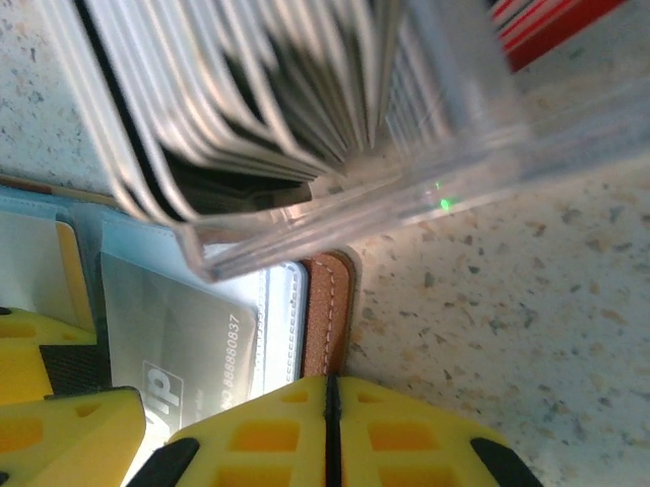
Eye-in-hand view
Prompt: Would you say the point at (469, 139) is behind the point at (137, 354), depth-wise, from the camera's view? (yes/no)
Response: No

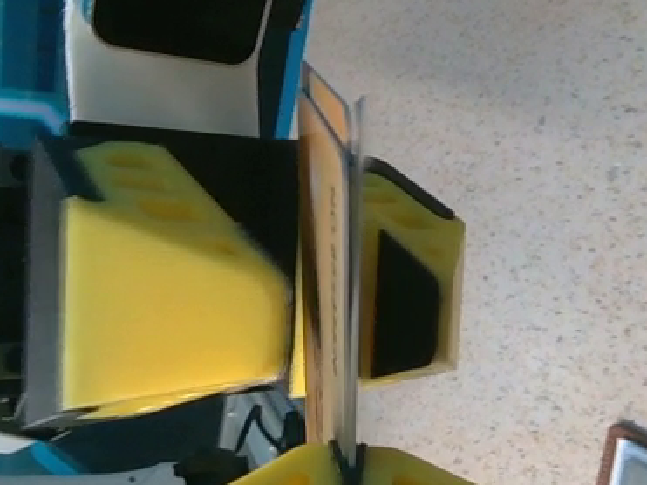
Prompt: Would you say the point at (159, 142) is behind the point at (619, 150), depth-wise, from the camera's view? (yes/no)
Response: No

